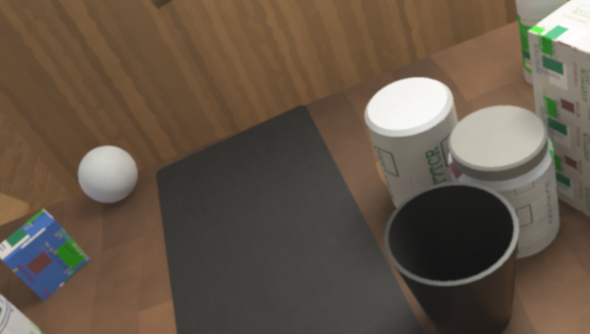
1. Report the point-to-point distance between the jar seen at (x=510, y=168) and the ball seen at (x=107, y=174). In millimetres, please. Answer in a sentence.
It comes to 447 millimetres.
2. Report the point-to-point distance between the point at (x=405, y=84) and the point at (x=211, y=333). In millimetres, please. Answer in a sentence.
It comes to 277 millimetres.
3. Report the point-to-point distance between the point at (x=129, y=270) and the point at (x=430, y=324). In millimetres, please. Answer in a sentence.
It comes to 323 millimetres.
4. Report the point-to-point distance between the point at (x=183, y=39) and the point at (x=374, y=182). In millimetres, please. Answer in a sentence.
It comes to 423 millimetres.
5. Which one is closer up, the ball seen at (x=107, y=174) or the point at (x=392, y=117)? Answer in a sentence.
I'd say the point at (x=392, y=117).
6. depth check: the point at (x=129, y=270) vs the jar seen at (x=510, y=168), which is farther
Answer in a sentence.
That's the point at (x=129, y=270).
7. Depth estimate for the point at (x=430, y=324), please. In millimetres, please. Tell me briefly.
484 millimetres or so.
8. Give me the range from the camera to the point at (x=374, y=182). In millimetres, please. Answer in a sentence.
I'd estimate 617 millimetres.
